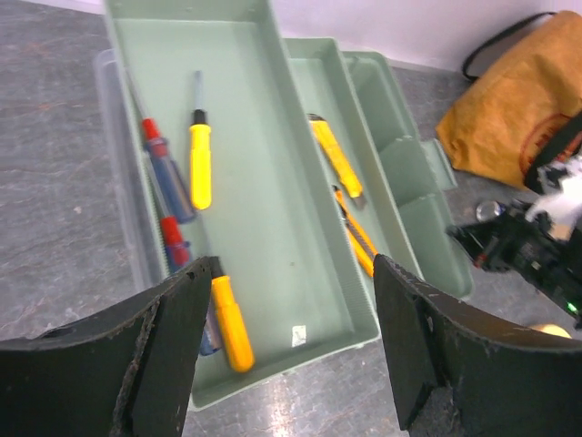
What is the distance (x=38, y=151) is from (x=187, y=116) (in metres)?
0.264

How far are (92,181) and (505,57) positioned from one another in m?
0.749

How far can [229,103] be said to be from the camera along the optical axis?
14.80 inches

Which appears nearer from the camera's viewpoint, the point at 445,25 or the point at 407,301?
the point at 407,301

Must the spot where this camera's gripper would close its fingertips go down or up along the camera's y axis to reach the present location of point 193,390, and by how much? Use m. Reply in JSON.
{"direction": "down", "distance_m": 0.113}

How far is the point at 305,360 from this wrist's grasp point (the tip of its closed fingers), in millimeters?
178

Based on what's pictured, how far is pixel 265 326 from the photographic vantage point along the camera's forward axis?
1.055 feet

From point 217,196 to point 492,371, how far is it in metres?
0.304

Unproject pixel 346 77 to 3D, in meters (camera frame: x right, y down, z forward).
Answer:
(0.068, -0.194, 0.488)

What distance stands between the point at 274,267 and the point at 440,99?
0.650 metres

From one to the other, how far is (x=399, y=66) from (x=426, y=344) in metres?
0.804

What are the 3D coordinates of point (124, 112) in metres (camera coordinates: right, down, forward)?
(-0.258, -0.160, 0.529)

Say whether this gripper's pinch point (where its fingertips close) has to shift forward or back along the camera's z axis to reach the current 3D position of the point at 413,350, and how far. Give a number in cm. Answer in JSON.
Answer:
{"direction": "back", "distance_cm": 4.9}

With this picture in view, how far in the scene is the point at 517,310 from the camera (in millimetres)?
692

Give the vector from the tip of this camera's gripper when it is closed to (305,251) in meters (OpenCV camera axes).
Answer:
(0.011, 0.013, 0.209)

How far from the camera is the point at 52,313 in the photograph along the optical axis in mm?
425

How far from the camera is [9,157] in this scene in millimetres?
457

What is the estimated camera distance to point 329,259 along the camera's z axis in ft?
1.189

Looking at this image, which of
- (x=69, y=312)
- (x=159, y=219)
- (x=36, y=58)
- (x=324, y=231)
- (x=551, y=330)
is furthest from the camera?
(x=551, y=330)

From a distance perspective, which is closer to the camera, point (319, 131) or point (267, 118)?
point (267, 118)

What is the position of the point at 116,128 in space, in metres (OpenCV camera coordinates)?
(-0.263, -0.133, 0.518)

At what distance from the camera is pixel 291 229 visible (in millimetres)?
360

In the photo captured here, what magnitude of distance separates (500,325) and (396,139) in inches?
20.54

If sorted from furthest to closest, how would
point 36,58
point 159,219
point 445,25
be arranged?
point 445,25 > point 36,58 > point 159,219

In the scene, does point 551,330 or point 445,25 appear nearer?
point 551,330

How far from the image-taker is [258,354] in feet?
1.017

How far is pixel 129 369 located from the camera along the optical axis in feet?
0.254
